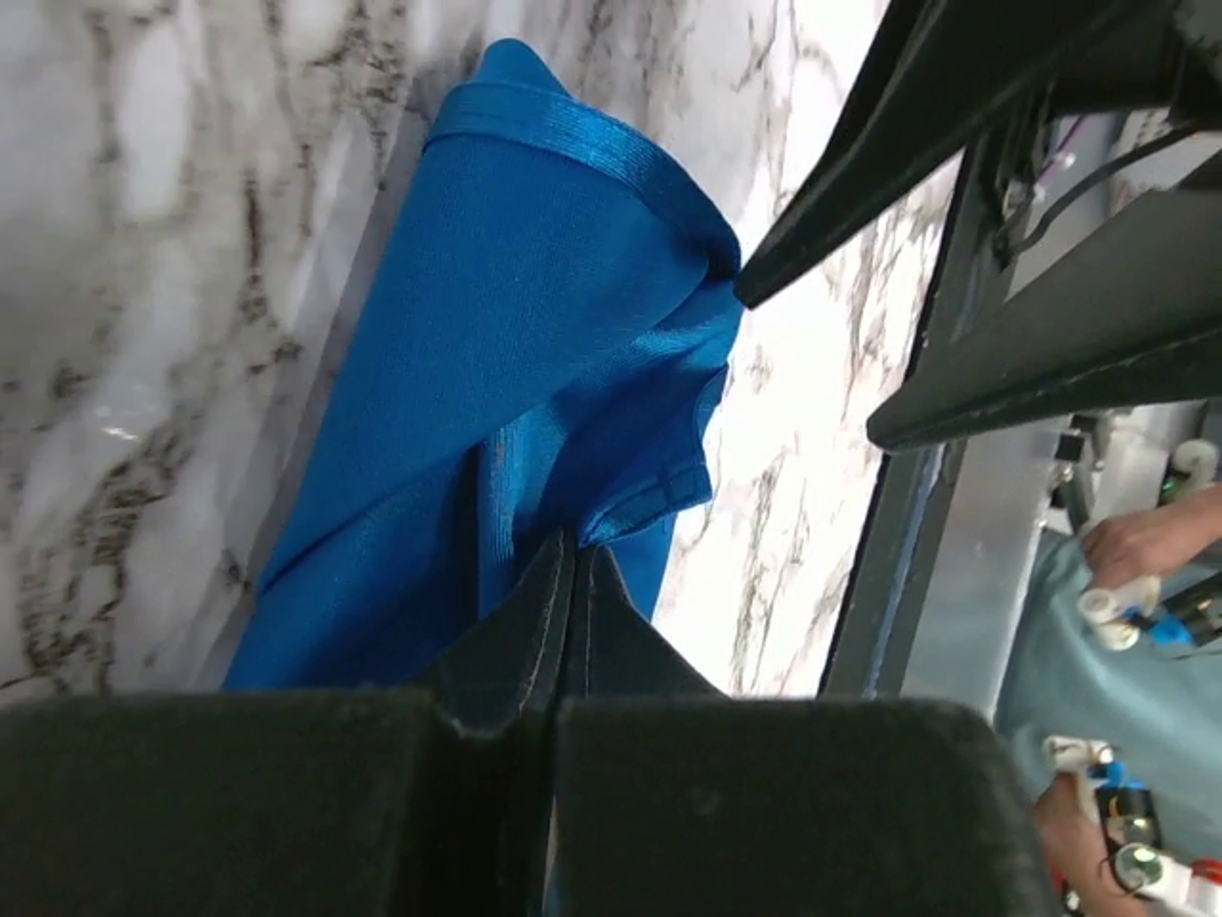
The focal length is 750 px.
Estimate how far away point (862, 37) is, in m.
0.25
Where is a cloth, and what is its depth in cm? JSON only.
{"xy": [531, 377], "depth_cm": 12.3}
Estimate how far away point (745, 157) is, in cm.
20.8
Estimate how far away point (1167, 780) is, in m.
0.82
